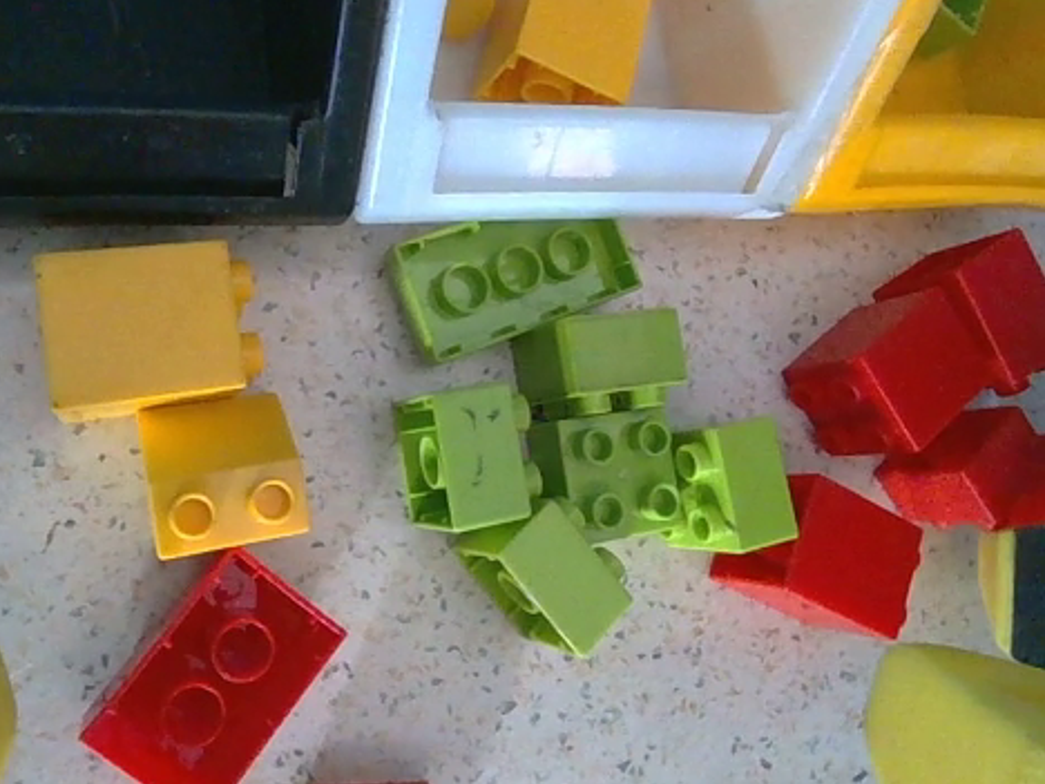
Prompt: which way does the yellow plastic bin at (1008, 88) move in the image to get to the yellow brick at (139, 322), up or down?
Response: Down

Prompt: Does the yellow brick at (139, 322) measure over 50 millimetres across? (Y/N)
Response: N

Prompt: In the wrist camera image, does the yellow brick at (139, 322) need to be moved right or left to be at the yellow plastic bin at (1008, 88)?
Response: Right

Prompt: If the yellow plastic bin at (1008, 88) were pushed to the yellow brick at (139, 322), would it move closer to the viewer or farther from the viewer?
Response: Closer

